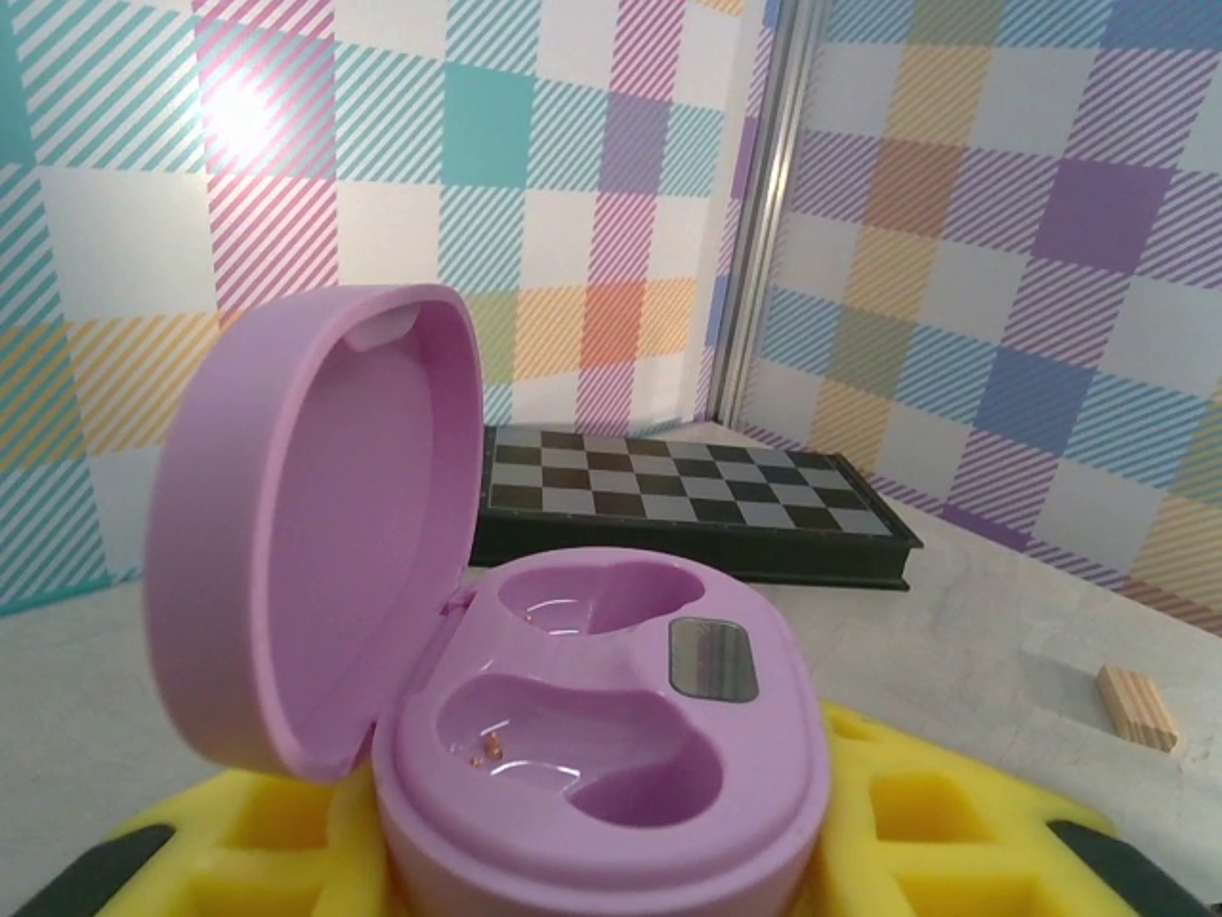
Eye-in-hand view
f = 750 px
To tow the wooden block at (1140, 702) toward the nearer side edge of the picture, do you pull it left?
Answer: no
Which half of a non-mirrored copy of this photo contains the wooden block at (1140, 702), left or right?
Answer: right
